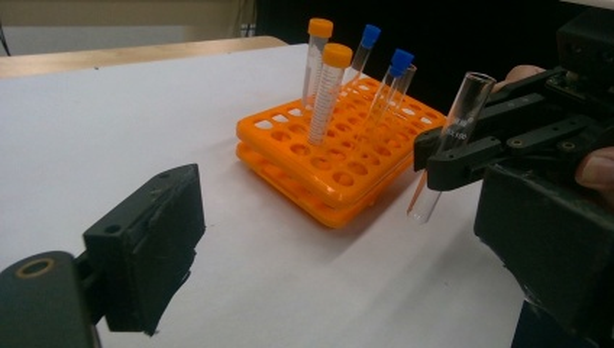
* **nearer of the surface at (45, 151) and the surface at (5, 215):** The surface at (5, 215).
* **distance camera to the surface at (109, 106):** 12.9 inches.
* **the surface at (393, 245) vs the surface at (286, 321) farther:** The surface at (393, 245).
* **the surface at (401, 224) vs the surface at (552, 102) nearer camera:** The surface at (552, 102).
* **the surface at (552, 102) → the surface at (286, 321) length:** 8.6 inches.
